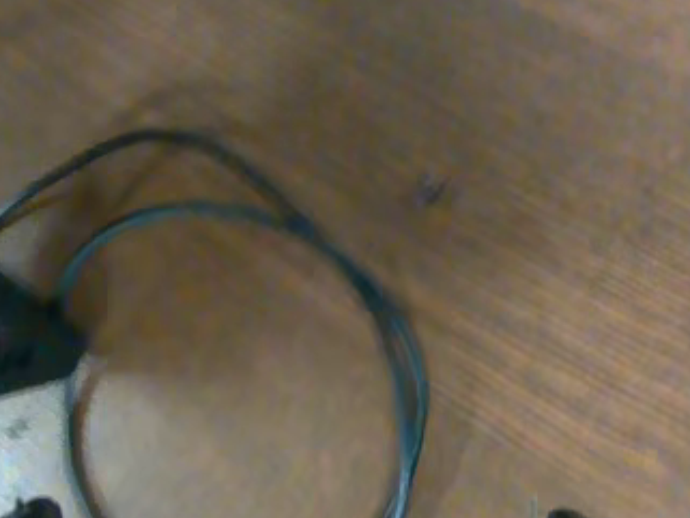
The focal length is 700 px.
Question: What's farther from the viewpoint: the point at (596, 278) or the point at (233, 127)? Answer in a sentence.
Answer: Of the point at (596, 278) and the point at (233, 127), the more remote from the camera is the point at (233, 127).

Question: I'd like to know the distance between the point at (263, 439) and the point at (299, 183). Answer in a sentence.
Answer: In the real scene, the point at (263, 439) and the point at (299, 183) are separated by 75 mm, point to point.

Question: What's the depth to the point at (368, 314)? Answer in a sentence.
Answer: As far as I can tell, the point at (368, 314) is 195 mm from the camera.

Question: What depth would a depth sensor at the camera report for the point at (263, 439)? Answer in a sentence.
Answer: Seen from the camera, the point at (263, 439) lies at a depth of 193 mm.

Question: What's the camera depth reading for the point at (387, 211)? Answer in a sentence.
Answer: Relative to the camera, the point at (387, 211) sits at a depth of 201 mm.

